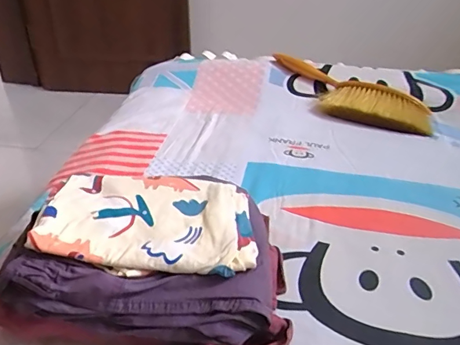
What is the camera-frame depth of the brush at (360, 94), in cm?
100.2
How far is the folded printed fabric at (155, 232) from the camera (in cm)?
50.6
